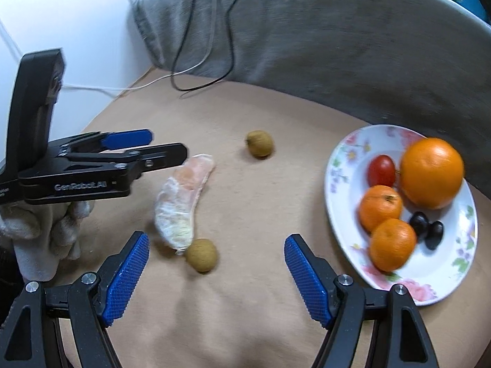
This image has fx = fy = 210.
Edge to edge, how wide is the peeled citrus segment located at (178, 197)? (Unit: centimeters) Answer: 3.6
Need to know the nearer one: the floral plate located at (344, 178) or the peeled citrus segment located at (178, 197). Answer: floral plate
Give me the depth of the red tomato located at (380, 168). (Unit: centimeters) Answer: 14.9
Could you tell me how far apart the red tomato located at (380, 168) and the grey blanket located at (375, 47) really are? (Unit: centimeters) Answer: 12.7
